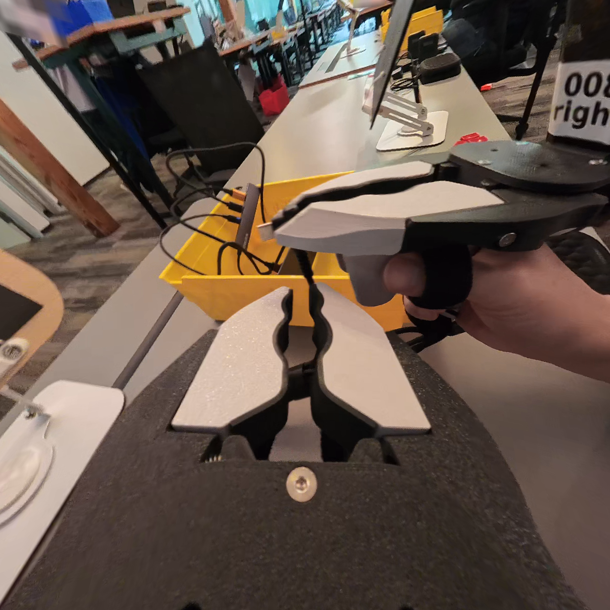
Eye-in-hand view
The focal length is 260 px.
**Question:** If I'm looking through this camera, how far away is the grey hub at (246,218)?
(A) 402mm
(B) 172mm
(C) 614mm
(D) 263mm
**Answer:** (A) 402mm

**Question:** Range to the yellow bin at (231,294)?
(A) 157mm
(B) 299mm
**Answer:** (B) 299mm

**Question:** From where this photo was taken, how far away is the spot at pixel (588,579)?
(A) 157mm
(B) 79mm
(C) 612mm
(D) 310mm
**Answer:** (A) 157mm

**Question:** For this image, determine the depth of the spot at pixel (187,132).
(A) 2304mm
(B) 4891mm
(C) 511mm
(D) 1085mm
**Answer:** (D) 1085mm

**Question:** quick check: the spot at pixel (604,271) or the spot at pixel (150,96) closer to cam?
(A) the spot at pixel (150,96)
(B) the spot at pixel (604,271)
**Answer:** (B) the spot at pixel (604,271)

